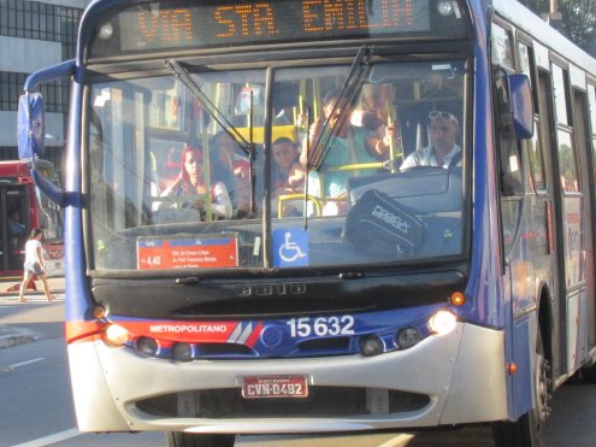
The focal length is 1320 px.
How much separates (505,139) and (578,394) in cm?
496

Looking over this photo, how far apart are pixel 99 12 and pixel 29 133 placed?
2.70ft

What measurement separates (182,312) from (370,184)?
3.97 ft

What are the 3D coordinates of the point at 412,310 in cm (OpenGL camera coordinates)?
(59, -44, -675)

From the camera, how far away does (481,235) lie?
22.5 feet

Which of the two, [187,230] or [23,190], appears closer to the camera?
[187,230]

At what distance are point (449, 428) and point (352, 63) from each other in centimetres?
210

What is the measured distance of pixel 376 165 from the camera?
703 centimetres

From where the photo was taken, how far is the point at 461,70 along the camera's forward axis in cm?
705

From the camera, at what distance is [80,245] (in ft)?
24.2

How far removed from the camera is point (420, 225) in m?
6.89

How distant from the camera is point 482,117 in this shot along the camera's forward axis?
7013mm

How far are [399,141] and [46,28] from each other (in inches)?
2076

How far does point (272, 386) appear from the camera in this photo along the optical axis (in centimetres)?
682

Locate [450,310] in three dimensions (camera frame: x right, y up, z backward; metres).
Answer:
(0.78, -0.44, -6.74)

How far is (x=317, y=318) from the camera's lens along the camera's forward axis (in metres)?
6.82

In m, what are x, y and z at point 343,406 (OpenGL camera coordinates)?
(0.24, -0.95, -6.82)

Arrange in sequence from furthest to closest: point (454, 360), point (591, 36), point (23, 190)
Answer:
1. point (591, 36)
2. point (23, 190)
3. point (454, 360)

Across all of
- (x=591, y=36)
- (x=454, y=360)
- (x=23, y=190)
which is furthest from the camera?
(x=591, y=36)

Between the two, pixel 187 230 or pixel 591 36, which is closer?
pixel 187 230

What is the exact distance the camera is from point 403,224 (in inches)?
271

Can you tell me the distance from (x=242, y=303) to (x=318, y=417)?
71cm
